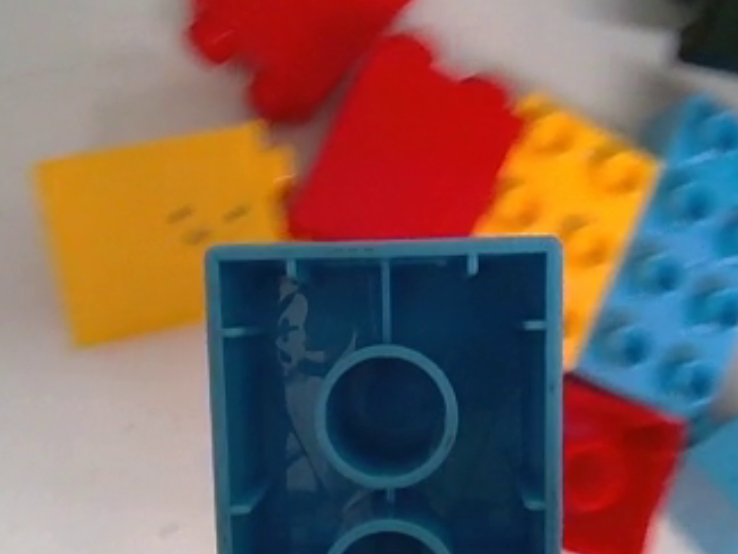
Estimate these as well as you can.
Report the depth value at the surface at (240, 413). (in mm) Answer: about 79 mm
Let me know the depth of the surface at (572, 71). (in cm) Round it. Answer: about 20 cm
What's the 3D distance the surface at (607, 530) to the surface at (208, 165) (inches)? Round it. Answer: about 4 in
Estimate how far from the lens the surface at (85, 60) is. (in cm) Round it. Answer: about 18 cm
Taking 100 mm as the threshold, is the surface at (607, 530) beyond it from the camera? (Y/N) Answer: Y
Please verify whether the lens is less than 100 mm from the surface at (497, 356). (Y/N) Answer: Y
